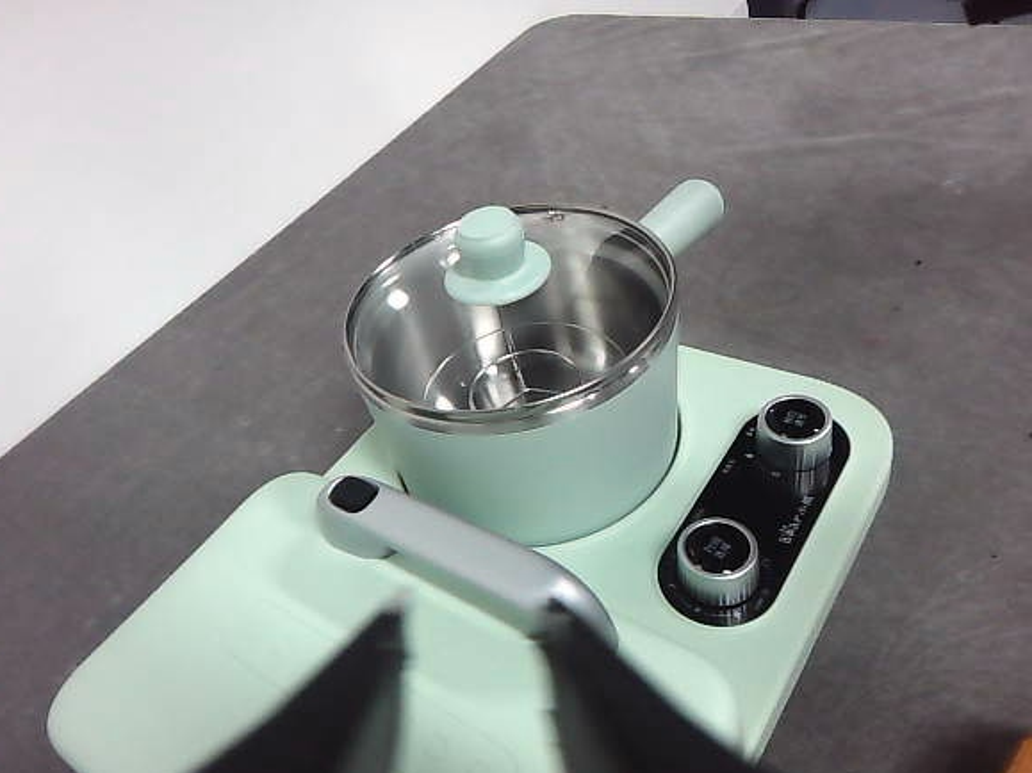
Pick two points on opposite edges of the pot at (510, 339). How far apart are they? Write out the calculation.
True size ≈ 13.9 cm
Edges: (364, 395), (675, 354)
Size in the image = √((675 - 364)² + (395 - 354)²) = 314 px
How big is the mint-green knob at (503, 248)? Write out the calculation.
True size ≈ 4.0 cm
Edges: (489, 303), (513, 212)
Size in the image = √((513 - 489)² + (303 - 212)²) = 94 px
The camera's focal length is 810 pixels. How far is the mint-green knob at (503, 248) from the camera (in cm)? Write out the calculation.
Distance from the camera = focal length · true size / size in the image = 810 · 4.0 / 94 = 34.5 cm
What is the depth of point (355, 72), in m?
0.800
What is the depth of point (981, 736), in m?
0.339
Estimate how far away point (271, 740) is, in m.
0.082
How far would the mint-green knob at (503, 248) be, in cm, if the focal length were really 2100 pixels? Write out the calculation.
Distance from the camera = focal length · true size / size in the image = 2100 · 4.0 / 94 = 89.4 cm
